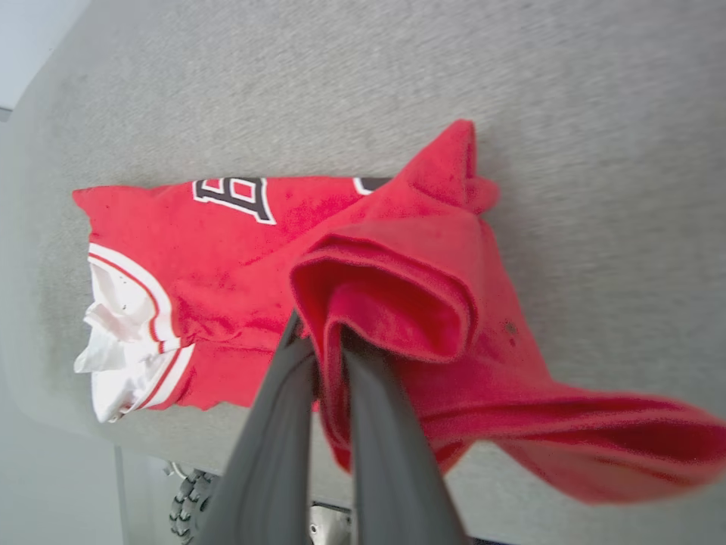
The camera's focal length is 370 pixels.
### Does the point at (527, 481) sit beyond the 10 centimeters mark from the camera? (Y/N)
Y.

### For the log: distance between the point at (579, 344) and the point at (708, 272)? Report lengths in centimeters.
4.8 centimeters.

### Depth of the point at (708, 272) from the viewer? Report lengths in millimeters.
133 millimeters.

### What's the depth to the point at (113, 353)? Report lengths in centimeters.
27.2 centimeters.

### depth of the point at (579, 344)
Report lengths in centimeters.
15.2 centimeters.

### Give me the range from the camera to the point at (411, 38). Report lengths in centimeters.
17.3 centimeters.

